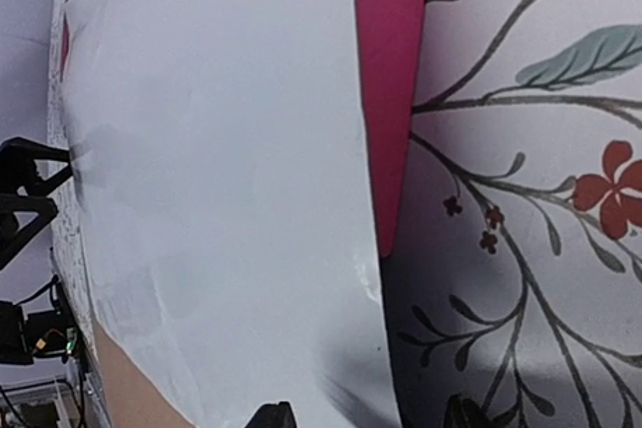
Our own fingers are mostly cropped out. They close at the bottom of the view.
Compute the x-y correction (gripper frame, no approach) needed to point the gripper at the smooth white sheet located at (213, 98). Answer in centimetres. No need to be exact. left: 5 centimetres, then up: 5 centimetres
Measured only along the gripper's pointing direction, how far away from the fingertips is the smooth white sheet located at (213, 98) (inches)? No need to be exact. 3 inches
